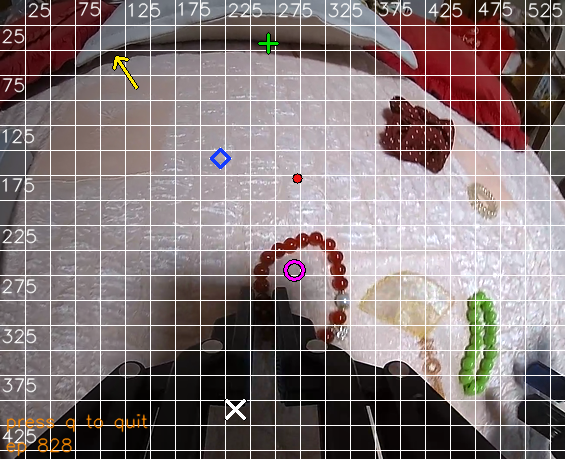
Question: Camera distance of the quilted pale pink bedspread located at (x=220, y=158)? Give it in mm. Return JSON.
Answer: {"estimate_mm": 169}

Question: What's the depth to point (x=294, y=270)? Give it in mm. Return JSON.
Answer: {"estimate_mm": 139}

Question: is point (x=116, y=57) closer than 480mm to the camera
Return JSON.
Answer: {"estimate": true}

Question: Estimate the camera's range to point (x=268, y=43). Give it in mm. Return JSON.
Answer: {"estimate_mm": 293}

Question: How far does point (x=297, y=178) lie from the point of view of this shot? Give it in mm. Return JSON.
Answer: {"estimate_mm": 173}

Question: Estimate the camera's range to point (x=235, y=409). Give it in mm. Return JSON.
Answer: {"estimate_mm": 97}

